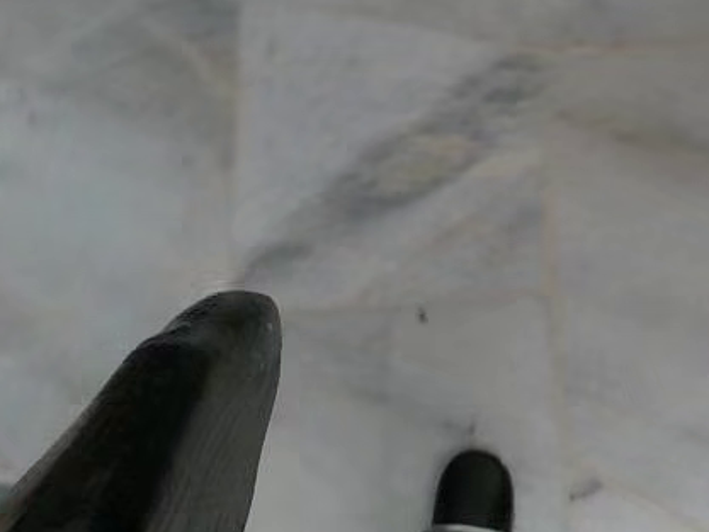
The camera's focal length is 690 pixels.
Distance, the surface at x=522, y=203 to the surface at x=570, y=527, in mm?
304 mm

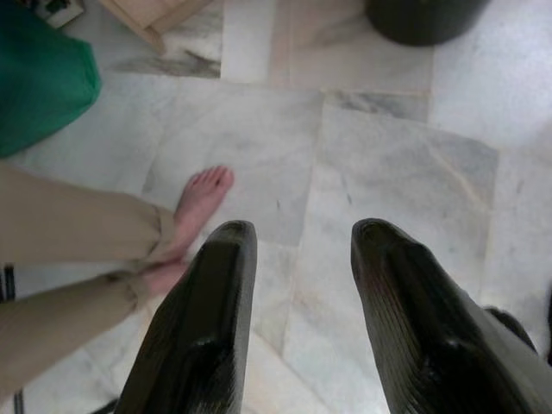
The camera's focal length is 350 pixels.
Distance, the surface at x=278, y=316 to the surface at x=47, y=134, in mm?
733 mm

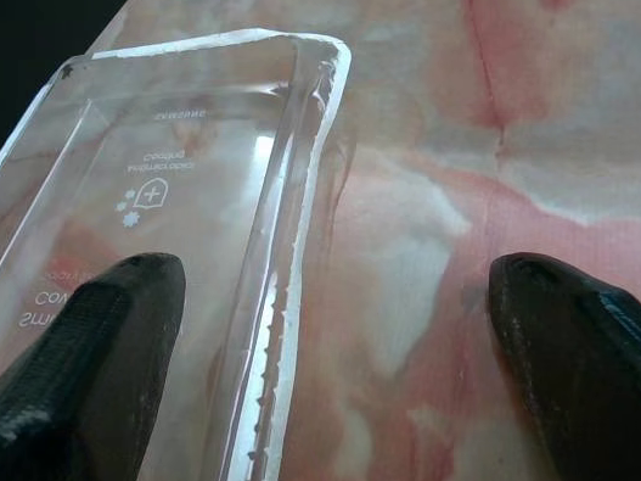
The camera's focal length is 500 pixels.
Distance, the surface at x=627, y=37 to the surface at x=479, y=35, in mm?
41 mm

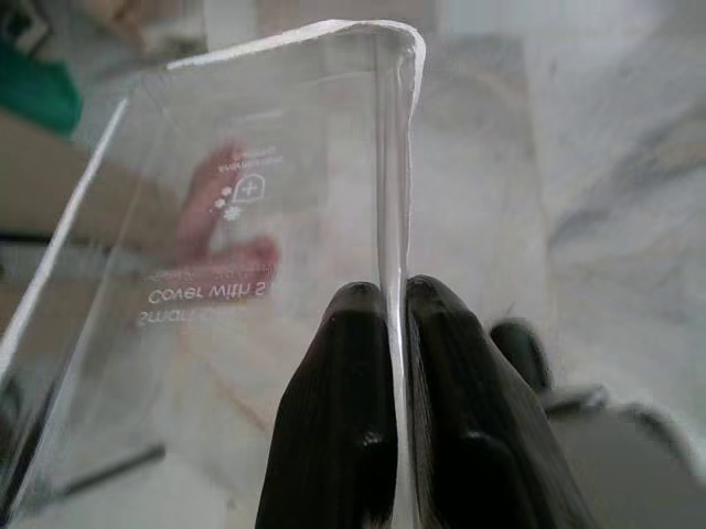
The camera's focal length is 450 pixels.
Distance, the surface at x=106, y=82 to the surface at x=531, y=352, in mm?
932 mm

